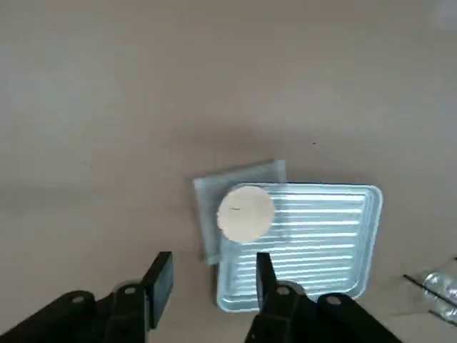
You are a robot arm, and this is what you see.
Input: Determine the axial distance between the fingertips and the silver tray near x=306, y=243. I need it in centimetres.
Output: I'd say 26.7 cm.
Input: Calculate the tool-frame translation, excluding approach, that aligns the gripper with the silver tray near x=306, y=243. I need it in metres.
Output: Move 0.123 m right and 0.089 m down.
